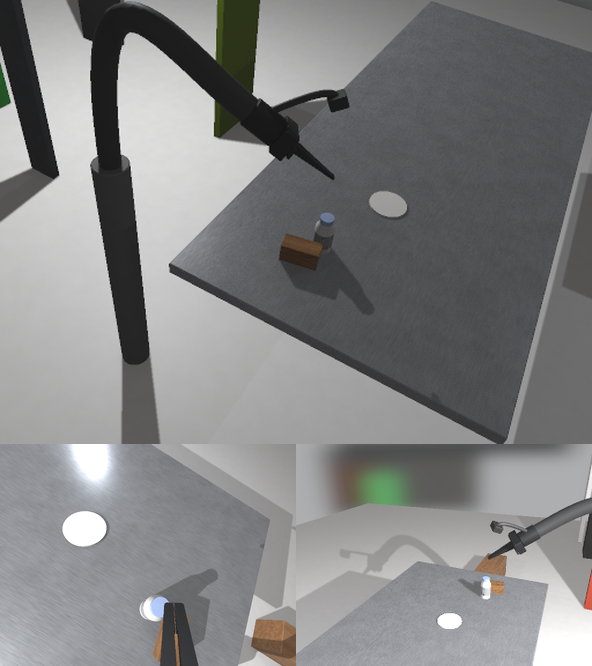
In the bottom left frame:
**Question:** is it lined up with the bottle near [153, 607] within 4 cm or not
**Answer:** Nope.

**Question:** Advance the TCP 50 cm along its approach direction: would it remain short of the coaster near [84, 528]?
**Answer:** Nope.

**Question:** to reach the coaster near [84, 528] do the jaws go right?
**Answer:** Nope.

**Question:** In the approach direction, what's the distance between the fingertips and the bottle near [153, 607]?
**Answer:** Around 5 cm forward.

